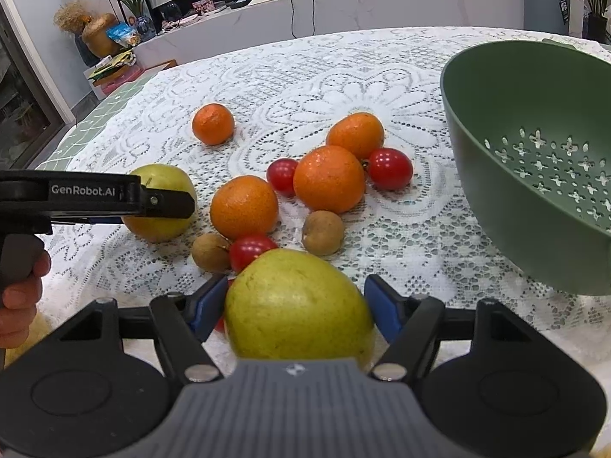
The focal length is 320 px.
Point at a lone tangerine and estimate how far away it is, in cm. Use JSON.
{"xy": [213, 123], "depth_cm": 30.4}
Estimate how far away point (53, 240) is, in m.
0.30
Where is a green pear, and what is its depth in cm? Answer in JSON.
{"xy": [299, 306], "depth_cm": 10.6}
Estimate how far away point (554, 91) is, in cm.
18.2
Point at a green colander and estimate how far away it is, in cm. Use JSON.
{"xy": [558, 157], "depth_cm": 19.5}
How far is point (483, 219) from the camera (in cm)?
14.5
